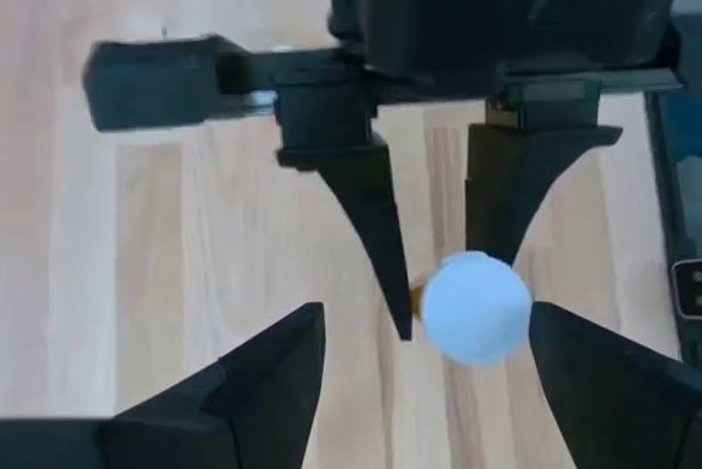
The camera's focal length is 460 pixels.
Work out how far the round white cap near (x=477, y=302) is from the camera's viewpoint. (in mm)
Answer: It's roughly 109 millimetres from the lens.
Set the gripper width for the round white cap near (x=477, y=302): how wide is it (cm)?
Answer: Probably around 2.5 centimetres.
